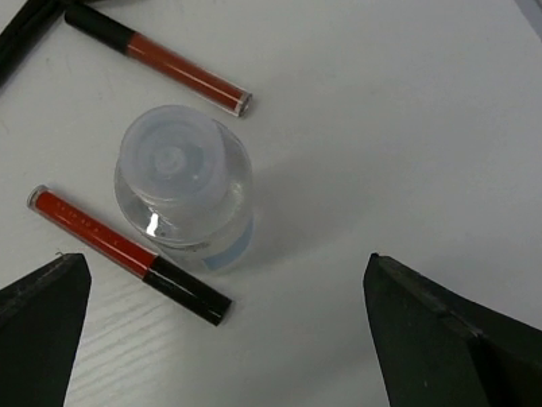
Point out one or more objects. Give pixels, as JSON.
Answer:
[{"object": "clear bottle", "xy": [184, 188]}]

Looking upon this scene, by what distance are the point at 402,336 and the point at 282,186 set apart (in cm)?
13.6

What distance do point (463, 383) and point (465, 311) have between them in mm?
16

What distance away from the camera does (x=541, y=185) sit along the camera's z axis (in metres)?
0.253

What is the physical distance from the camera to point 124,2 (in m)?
0.268

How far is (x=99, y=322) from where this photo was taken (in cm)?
23.1

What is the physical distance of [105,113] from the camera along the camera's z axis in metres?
0.254

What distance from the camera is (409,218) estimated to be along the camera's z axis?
24.7 cm

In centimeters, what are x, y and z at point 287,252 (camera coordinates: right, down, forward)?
(0.7, 2.2, 24.1)

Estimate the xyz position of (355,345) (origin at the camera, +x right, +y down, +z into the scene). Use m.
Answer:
(0.036, 0.061, 0.233)

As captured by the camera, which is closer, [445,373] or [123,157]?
[445,373]

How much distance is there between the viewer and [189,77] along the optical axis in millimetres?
250

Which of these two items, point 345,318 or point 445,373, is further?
point 345,318

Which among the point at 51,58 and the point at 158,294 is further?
the point at 51,58

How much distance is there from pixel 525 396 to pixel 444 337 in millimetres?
25

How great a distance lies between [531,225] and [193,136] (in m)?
0.180

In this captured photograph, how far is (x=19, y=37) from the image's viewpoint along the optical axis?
0.832ft

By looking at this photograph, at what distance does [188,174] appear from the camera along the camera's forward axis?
0.132 m
